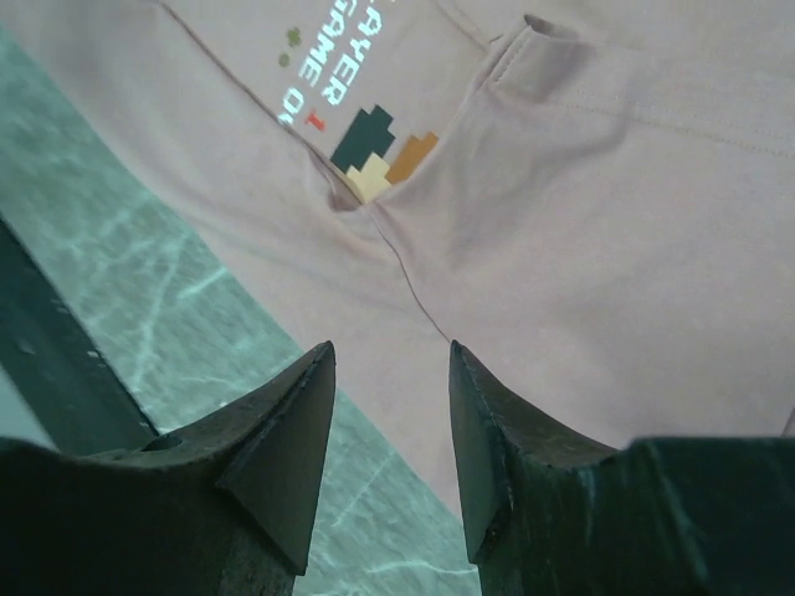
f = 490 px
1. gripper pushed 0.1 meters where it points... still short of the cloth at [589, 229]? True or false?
false
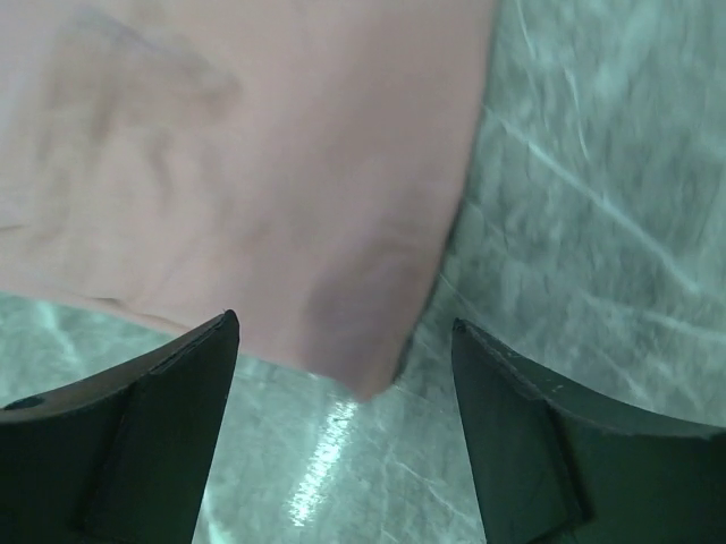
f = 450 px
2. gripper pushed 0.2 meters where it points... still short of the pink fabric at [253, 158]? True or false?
false
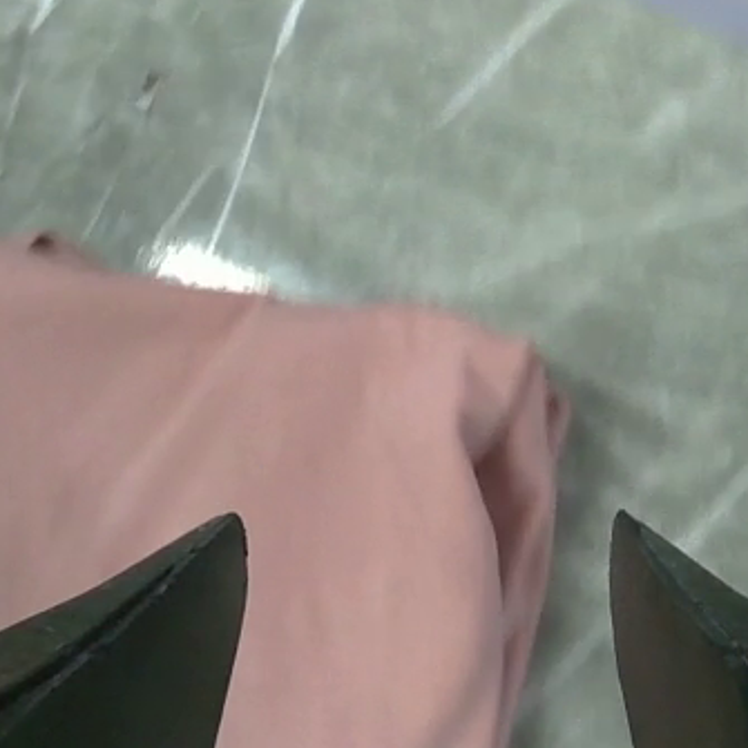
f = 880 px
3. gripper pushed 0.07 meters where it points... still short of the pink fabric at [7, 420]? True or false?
true
